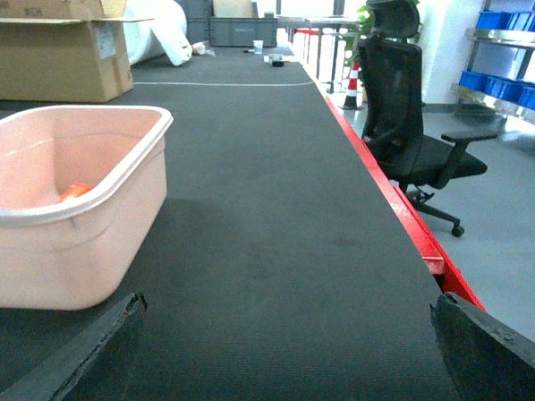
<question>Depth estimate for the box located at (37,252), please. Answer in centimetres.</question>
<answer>31.8</answer>
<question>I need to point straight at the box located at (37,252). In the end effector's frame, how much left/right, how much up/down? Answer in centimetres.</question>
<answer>left by 20.4, then down by 11.1</answer>
